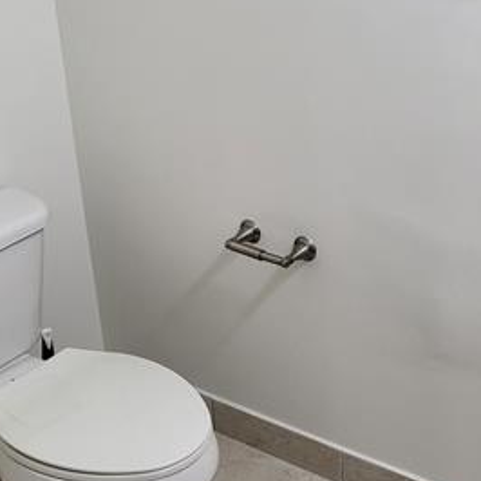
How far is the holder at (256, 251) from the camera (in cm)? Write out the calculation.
Edge pixels: (233, 233), (315, 258)
True size ≈ 19.4 cm
Size in pixels = √((315 − 233)² + (258 − 233)²) = 86 px
Focal length ≈ 810 px
Distance = focal length × true size / size in pixels = 810 × 19.4 / 86 = 182.7 cm
